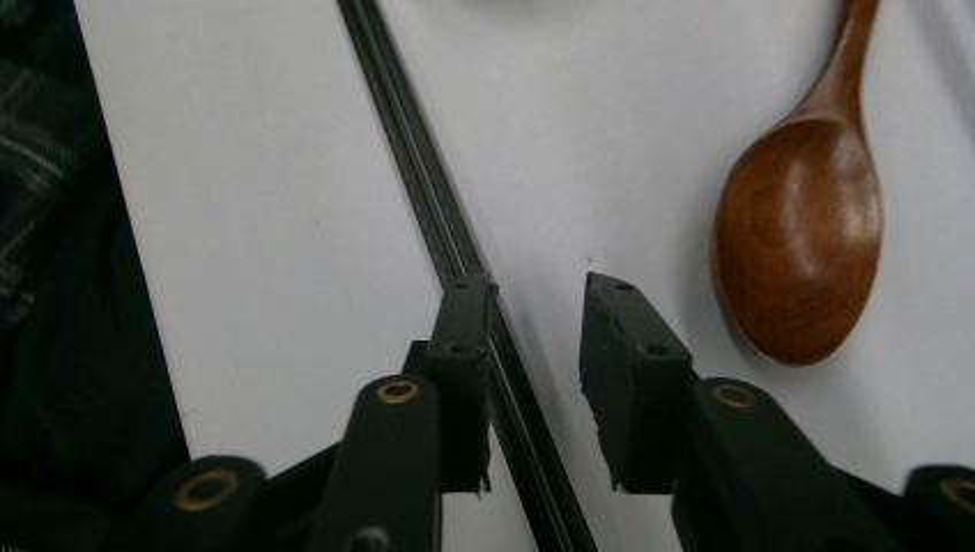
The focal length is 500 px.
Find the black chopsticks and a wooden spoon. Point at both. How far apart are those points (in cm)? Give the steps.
Black chopsticks: at (419, 173), depth ~ 13.9 cm
Wooden spoon: at (805, 217), depth ~ 12.7 cm
Offset in the image plane ~ 10.1 cm
Depth offset = 13.9 - 12.7 = 1.2 cm
Straight-line distance = sqrt(offset in the image plane**2 + depth offset**2) = sqrt(10.1**2 + 1.2**2) = 10.2 cm
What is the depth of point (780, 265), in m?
0.13
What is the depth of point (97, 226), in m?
0.22
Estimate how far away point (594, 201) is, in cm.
13.6
